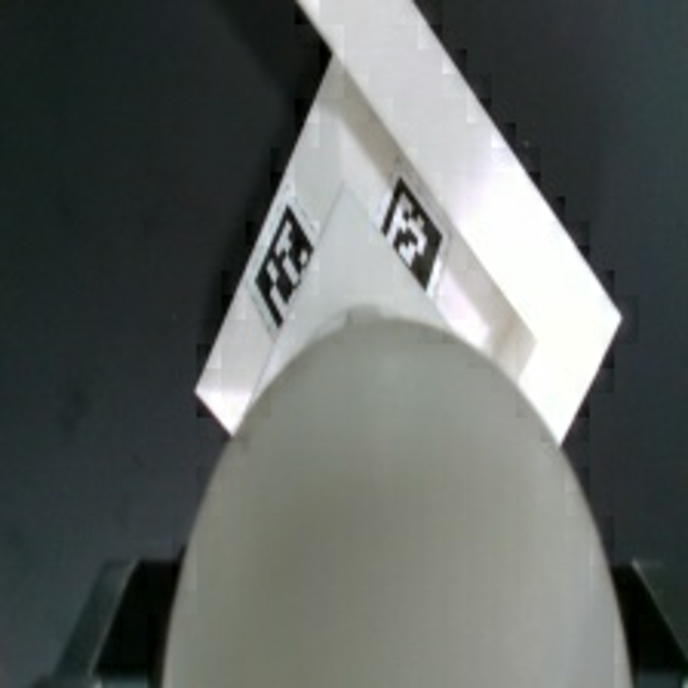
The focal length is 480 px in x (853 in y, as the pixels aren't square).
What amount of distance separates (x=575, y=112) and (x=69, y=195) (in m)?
0.190

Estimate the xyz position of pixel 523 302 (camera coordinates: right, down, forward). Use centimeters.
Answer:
(5.8, -0.7, 16.1)

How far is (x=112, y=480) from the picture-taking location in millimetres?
200

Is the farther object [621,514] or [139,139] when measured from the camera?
[621,514]

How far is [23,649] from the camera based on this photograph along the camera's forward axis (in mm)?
211

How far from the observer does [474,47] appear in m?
0.177

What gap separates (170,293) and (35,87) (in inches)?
2.46

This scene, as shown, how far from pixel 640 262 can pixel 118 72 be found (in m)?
0.201

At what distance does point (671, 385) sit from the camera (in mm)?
197

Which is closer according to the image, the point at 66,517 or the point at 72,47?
the point at 72,47

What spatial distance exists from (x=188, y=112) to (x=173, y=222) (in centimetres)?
2.4

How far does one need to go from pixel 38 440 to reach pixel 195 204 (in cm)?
8.6

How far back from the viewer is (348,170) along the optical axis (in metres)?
0.166

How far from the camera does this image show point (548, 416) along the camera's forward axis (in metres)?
0.167

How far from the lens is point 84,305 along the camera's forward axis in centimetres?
18.9

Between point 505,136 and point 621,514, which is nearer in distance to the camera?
point 505,136

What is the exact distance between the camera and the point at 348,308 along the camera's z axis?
0.127 meters

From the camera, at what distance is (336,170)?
166 mm

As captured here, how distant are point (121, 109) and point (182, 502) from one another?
9.0cm

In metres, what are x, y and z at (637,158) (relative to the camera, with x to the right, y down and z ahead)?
(0.109, -0.038, 0.184)

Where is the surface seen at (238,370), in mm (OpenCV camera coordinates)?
(-41, 6, 178)
